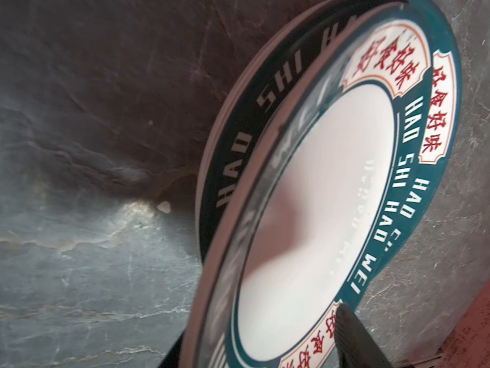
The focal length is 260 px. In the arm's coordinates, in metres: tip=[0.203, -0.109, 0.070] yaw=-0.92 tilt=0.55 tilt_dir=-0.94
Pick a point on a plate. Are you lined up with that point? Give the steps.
Plate: pixel (332, 197)
Where the gripper would land: (216, 223)
Offset right in the picture ≈ 0.055 m
Offset up in the picture ≈ 0.013 m
Picture right, in the arm's axes = (cos(yaw), sin(yaw)) = (cos(-0.92), sin(-0.92)) = (0.606, -0.796)
Picture up, in the arm's axes = (-sin(yaw), cos(yaw)) = (0.796, 0.606)
Move = offset right × picture right + offset up × picture up = 0.055 × (0.606, -0.796) + 0.013 × (0.796, 0.606) = (0.044, -0.036) m
Goal = tip + move = (0.203, -0.109) + (0.044, -0.036) = (0.247, -0.145) m
Length of the move = √(0.044² + (-0.036)²) = 0.057 m
Lined up (within 0.02 m)? 0.057 ≥ 0.02, so no
